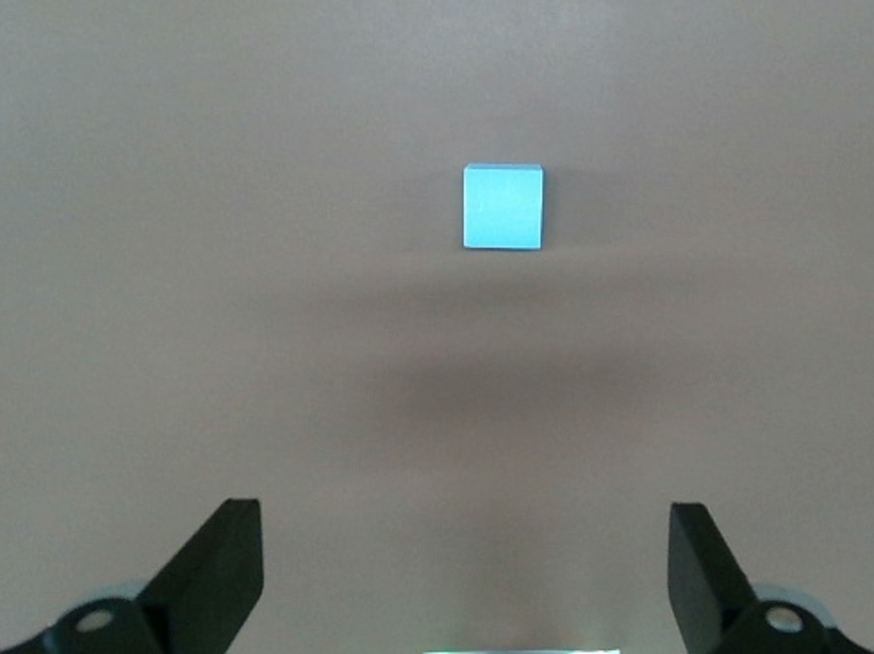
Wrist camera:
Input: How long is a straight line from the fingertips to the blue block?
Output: approx. 0.381 meters
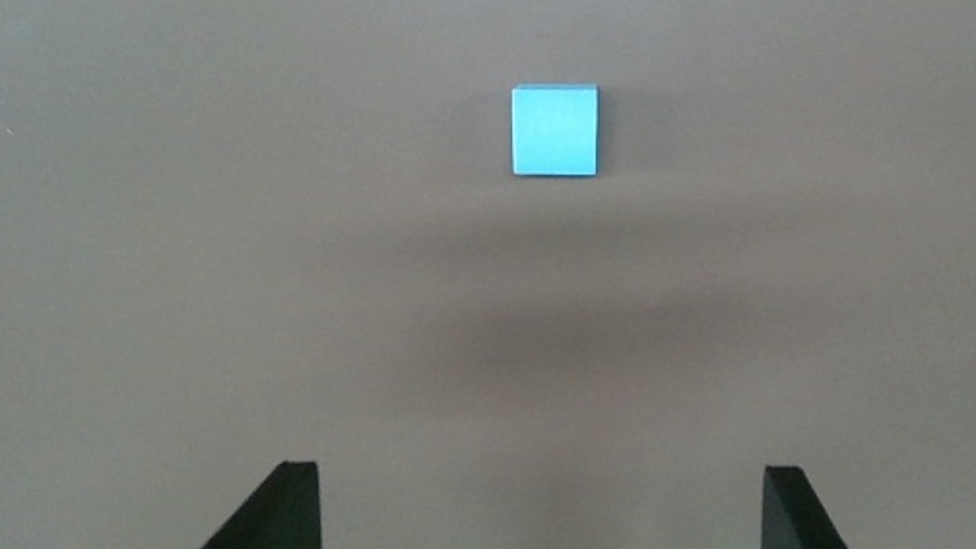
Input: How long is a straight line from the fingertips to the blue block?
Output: approx. 0.390 meters
